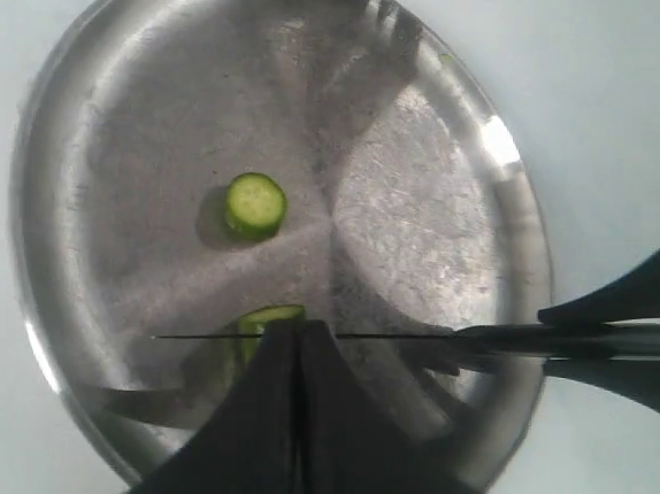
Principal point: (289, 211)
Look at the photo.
in camera coordinates (x right, y up, z forward), what is the position of the cut round green slice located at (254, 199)? use centimetres. (-1.4, 0.5, 22.4)
